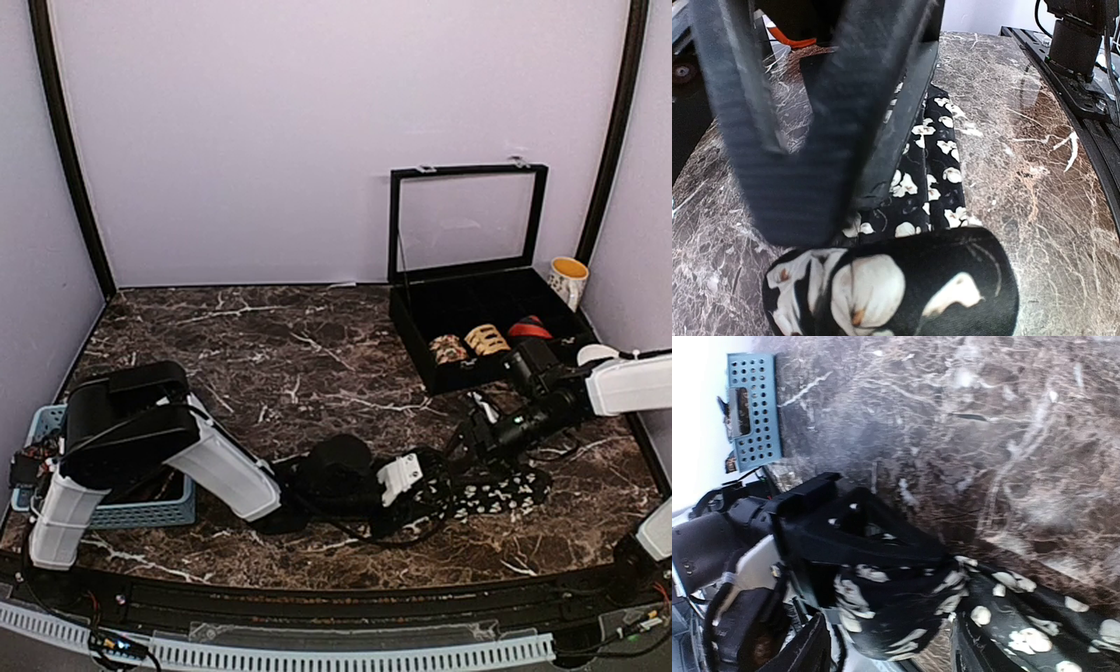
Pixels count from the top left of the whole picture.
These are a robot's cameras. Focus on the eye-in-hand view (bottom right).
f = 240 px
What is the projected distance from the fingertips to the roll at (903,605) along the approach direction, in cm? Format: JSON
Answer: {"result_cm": 0.9}
